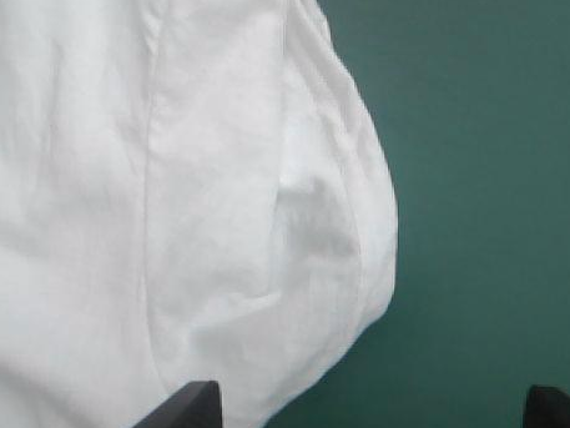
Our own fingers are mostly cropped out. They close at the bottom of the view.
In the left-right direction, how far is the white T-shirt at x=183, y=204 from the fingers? Left 0.069m.
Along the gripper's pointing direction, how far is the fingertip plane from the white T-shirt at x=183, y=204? 0.118m.
